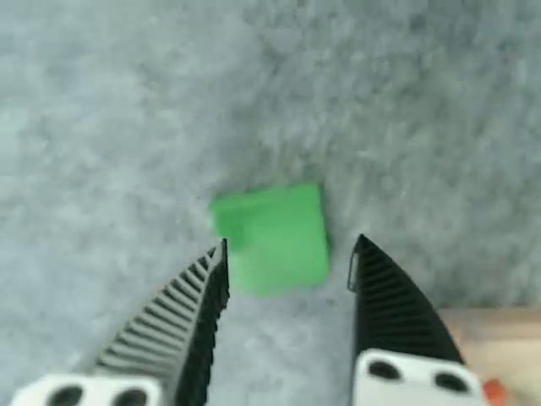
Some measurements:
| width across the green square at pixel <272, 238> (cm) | 3.3 |
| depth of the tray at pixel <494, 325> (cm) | 14.6 |
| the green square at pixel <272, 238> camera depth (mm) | 127 |
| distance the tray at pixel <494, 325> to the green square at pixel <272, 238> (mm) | 93 |
